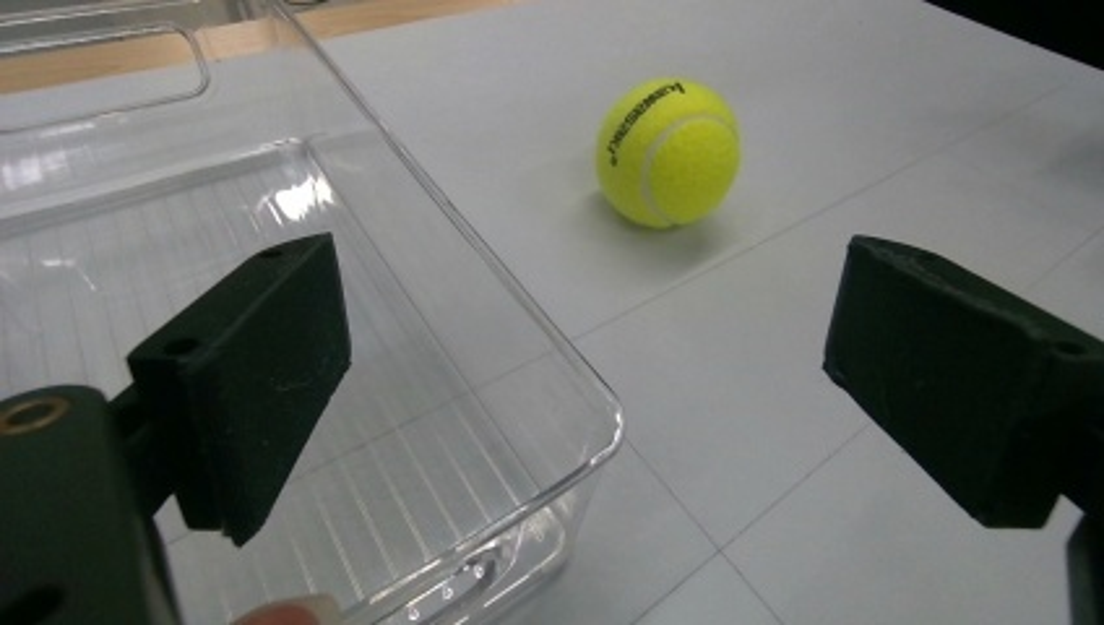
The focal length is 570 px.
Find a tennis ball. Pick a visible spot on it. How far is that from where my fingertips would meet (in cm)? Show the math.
Where the fingertips would meet: at (577, 288), depth ≈ 10.8 cm
Tennis ball: at (667, 136), depth ≈ 23.4 cm
Forward = object depth − fingertip depth = 23.4 − 10.8 = 12.6 cm
Right of the fingertips ≈ 4.3 cm
Down from the fingertips ≈ -6.8 cm
Total distance = √(forward² + right² + down²) = √(12.6² + 4.3² + (-6.8)²) = 14.9 cm
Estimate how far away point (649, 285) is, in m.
0.252
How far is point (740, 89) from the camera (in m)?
0.387
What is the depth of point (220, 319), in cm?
6.9
